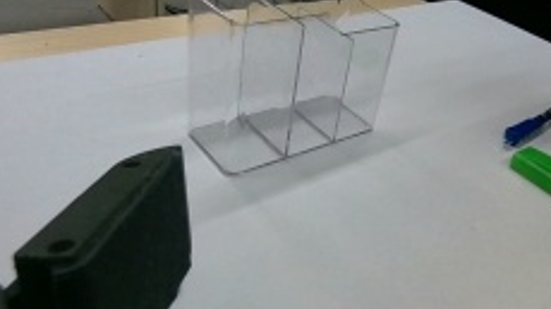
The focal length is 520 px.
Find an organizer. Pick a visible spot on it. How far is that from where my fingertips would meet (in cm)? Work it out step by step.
Where the fingertips would meet: at (389, 171), depth ~ 11.4 cm
Organizer: at (291, 39), depth ~ 29.3 cm
Forward = object depth - fingertip depth = 29.3 - 11.4 = 17.9 cm
Right of the fingertips ~ -4.0 cm
Down from the fingertips ~ -6.2 cm
Total distance = sqrt(forward**2 + right**2 + down**2) = sqrt(17.9**2 + (-4.0)**2 + (-6.2)**2) = 19.4 cm
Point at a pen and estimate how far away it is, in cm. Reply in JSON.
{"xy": [523, 130], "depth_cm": 41.4}
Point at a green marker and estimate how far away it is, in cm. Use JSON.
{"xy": [533, 164], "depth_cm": 37.0}
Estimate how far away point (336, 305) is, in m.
0.253
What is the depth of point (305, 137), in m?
0.348
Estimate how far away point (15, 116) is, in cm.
33.5
